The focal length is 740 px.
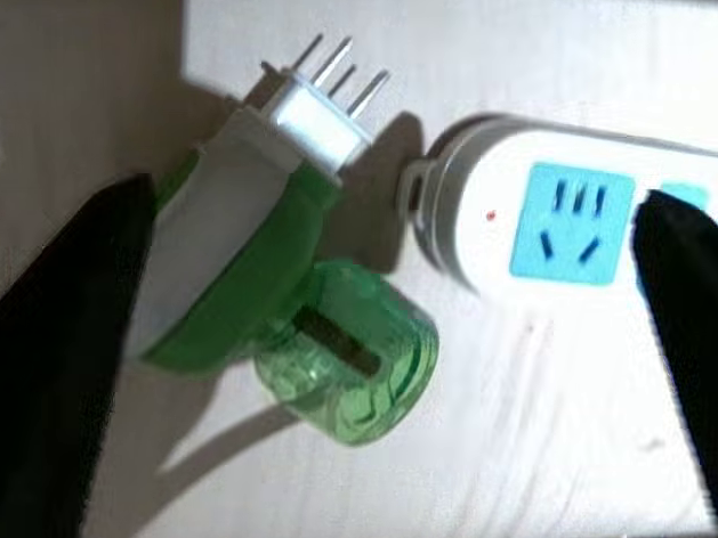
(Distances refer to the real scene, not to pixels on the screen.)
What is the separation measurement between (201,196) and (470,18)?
0.109m

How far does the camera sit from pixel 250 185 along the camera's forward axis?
0.178m

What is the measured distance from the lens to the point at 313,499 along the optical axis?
0.257 metres

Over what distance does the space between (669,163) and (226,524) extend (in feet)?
0.595

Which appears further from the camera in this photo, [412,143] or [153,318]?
[412,143]

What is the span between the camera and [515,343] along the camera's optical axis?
260mm

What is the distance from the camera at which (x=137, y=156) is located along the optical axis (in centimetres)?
21.5

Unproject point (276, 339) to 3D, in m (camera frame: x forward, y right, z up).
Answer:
(0.204, -0.022, -0.019)

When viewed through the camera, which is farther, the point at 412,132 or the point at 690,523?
the point at 690,523

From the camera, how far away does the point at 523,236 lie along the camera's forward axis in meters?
0.215

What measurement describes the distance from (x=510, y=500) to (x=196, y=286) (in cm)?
16.0

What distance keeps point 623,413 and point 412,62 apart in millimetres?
149

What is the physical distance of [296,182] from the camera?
0.597ft

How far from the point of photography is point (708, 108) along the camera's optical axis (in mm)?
257

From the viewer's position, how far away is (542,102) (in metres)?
0.242

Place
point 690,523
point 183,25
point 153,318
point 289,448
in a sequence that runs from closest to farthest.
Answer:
point 153,318 < point 183,25 < point 289,448 < point 690,523

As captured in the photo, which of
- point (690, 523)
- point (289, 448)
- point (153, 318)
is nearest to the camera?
point (153, 318)

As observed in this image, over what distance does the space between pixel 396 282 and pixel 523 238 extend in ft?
0.155

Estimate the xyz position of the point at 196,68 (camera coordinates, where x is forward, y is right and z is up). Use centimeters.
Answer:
(21.4, -4.7, 5.8)

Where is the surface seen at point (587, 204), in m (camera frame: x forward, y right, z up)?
(0.216, 0.065, 0.019)

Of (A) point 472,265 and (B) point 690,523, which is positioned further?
(B) point 690,523

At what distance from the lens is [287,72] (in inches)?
8.69

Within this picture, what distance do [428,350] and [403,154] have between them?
6.3cm
